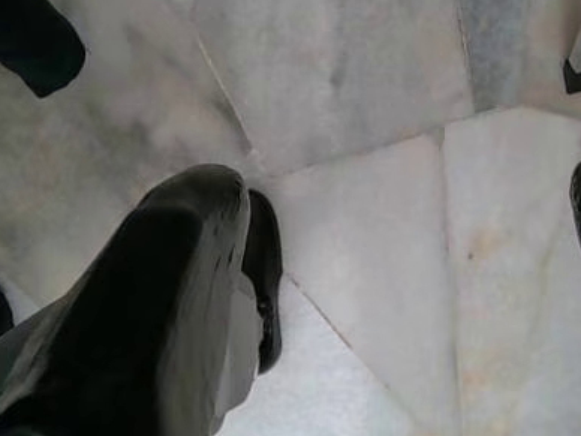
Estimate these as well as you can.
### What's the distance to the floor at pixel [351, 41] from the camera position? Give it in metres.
0.626

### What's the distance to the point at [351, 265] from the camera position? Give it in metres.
0.658

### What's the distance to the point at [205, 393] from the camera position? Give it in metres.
0.079

